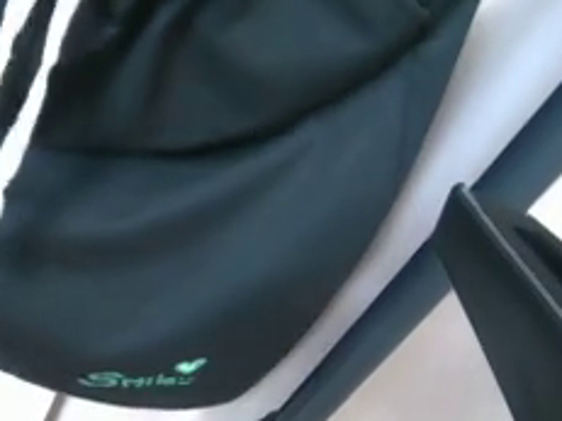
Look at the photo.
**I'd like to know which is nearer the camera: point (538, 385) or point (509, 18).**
point (538, 385)

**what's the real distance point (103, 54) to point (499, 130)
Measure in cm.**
26.0

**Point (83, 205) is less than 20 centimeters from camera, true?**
no

